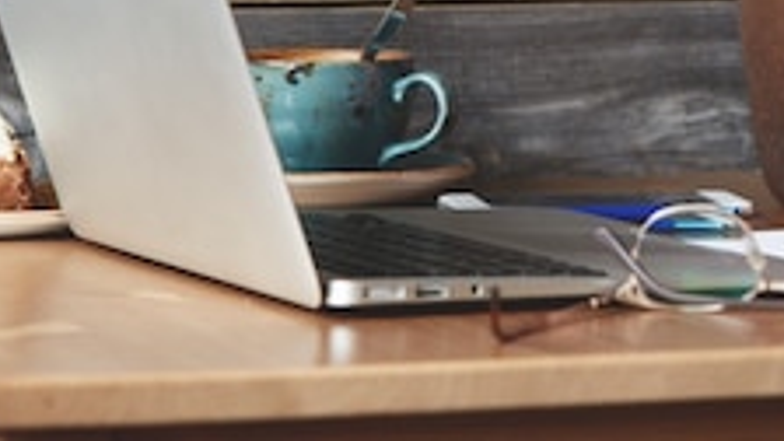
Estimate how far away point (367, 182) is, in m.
2.85
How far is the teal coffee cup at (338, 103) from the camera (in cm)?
289.5
